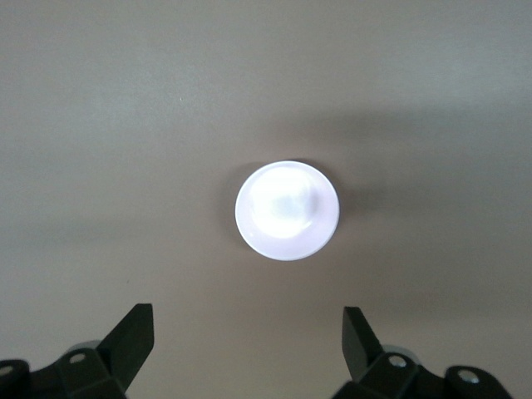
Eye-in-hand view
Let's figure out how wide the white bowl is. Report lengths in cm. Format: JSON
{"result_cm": 12.0}

